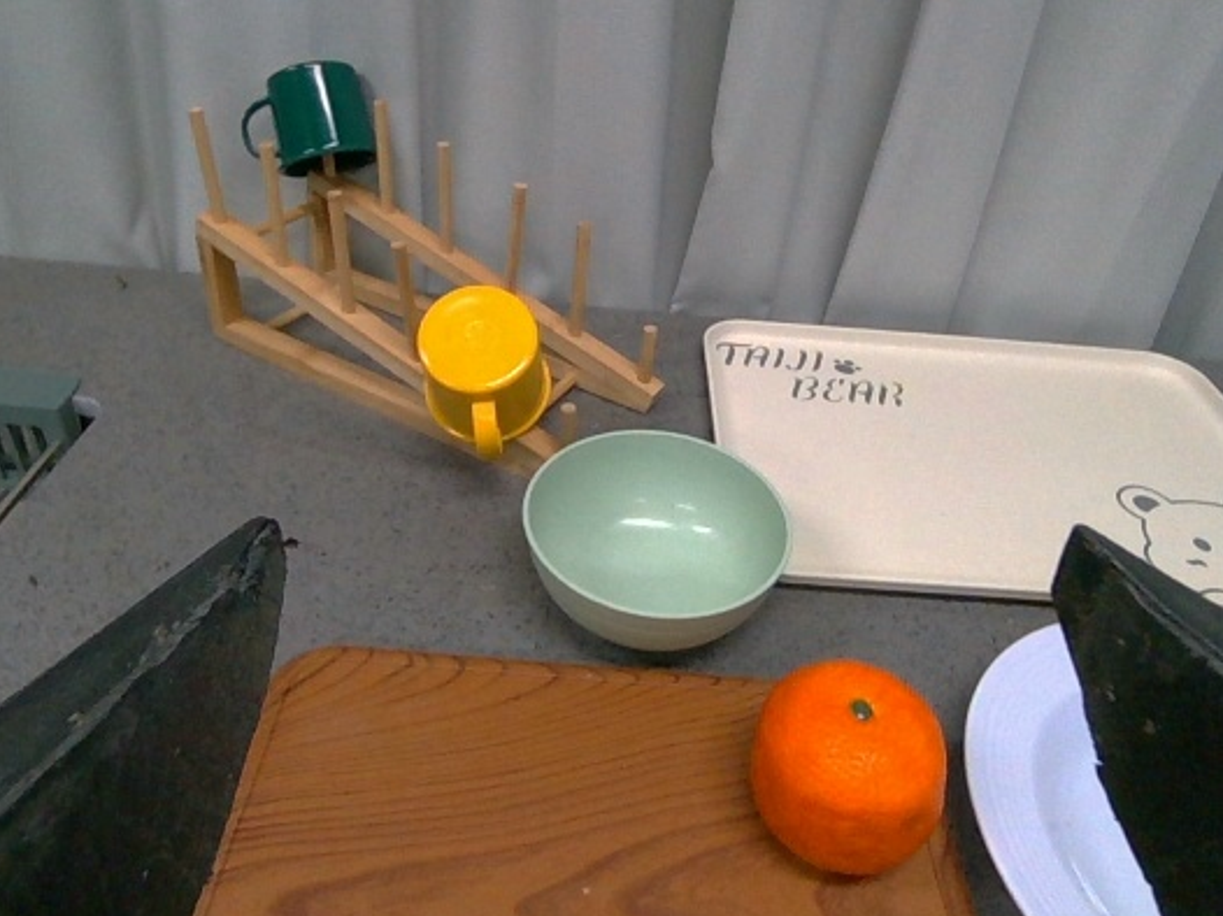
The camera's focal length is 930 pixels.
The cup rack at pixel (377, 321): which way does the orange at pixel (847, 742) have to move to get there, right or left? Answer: left
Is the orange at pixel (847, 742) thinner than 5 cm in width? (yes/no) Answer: no
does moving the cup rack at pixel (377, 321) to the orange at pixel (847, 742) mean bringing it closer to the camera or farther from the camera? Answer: closer
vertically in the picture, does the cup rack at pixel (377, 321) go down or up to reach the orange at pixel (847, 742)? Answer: down
